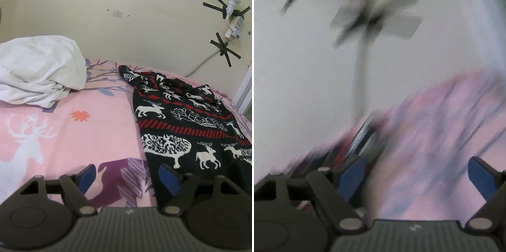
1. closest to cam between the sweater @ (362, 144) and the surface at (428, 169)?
The closer one is the surface at (428, 169).
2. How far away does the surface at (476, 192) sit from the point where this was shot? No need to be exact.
About 230 mm.
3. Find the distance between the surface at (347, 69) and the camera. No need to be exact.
566 mm from the camera.
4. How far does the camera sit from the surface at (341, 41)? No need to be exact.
Close to 537 mm.
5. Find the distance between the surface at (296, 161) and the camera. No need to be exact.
Approximately 673 mm.
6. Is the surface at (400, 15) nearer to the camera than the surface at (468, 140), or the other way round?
Looks like the surface at (468, 140).
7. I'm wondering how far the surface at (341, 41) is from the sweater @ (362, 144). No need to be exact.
It's about 277 mm.
